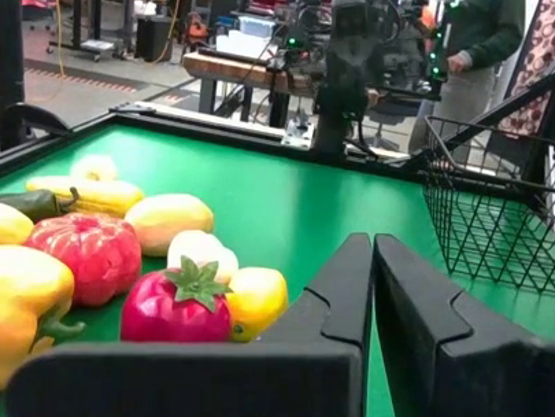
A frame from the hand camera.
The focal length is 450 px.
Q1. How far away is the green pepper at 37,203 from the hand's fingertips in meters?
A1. About 0.401 metres.

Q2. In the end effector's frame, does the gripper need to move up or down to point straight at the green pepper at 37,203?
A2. Down.

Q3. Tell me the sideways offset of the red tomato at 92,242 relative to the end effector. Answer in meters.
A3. Left: 0.189 metres.

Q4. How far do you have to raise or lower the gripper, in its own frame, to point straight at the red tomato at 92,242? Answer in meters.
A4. Down: 0.099 metres.

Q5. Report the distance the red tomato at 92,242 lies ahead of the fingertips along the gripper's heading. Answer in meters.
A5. About 0.193 metres.

